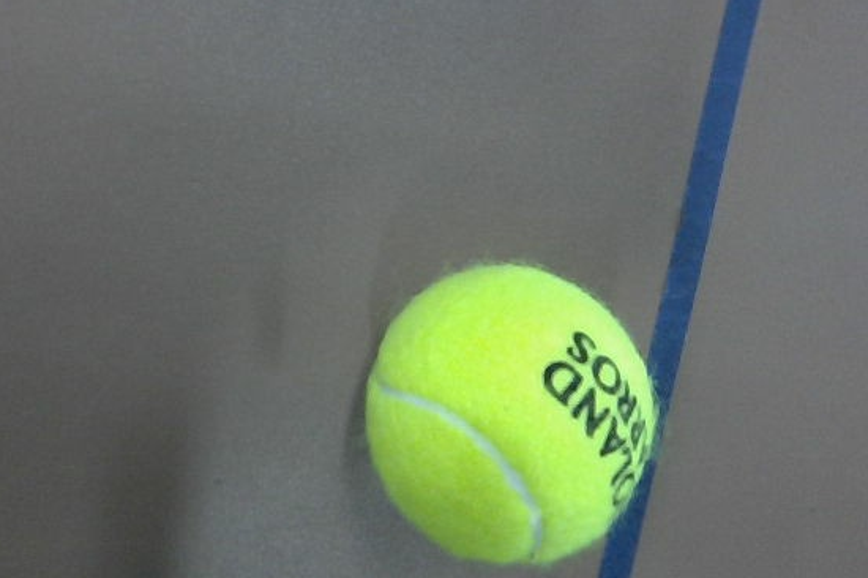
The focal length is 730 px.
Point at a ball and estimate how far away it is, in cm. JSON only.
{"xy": [510, 408], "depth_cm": 15.1}
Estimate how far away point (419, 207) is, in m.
0.209
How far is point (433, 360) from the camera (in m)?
0.161
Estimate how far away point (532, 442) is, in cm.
15.0
